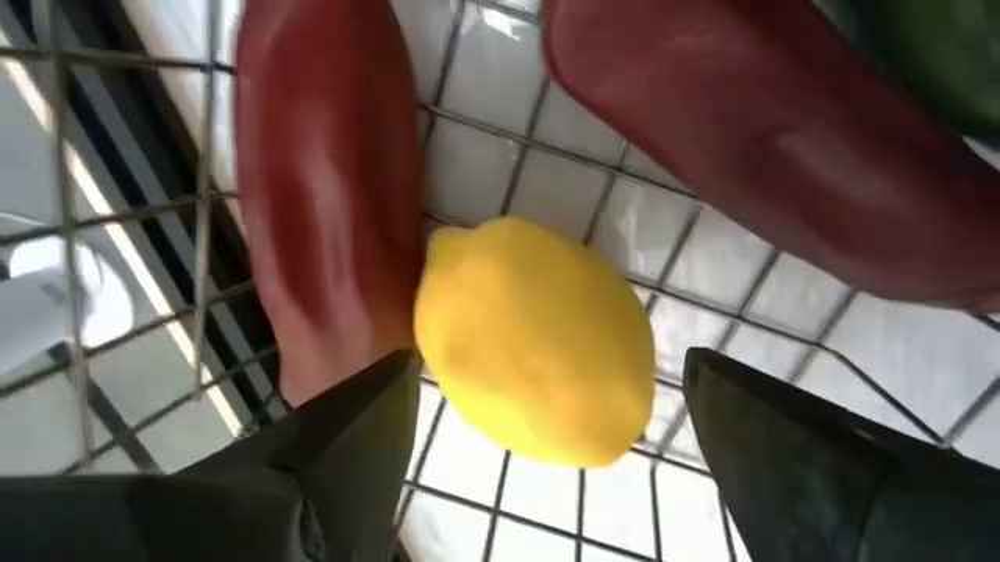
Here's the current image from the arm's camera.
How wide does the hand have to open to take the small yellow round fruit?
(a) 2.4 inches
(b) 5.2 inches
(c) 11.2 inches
(a) 2.4 inches
